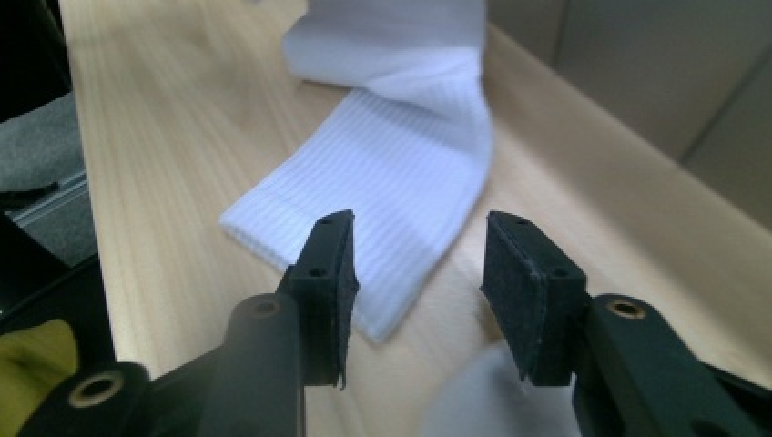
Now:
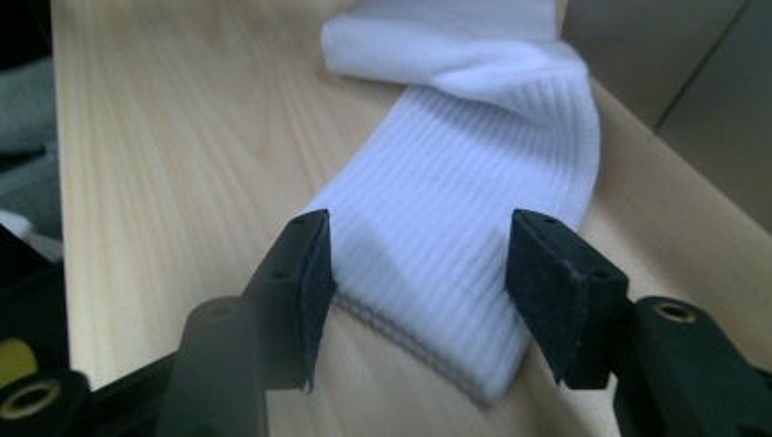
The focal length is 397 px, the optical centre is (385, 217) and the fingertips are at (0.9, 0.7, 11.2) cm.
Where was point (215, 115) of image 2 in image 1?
[206, 102]
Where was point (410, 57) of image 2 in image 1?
[350, 64]
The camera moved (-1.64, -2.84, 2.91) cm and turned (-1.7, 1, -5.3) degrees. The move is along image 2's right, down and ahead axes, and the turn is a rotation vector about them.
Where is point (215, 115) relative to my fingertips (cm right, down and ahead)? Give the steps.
Match in image 1: (206, 102)
Lens distortion: small
With the camera's turn undone = (206, 102) rotated by (1.7, -1, 5.3) degrees = (208, 71)
Disparity in y = 71 - 115 = -44 px
Pixels from centre = 71 - 217 = -146 px
Depth = (focal length · move down - pixels from centre · move ahead) / disparity = (397 · (-2.84) - (-146) · 2.91) / (-44) = (-1127.48 - (-424.86)) / (-44) = -702.62 / (-44) = 16.0 cm
Right of the camera = (x - centre x) · depth / focal length = (215 - 385) · 16.0 / 397 = -6.9 cm
Down from the camera = (y - centre y) · depth / focal length = (115 - 217) · 16.0 / 397 = -4.1 cm
Offset = (right, down, depth) - fingertips = (-6.9, -4.1, 16.0) - (0.9, 0.7, 11.2) = (-7.8, -4.8, 4.8) cm
Is that point where the fingertips would close? no
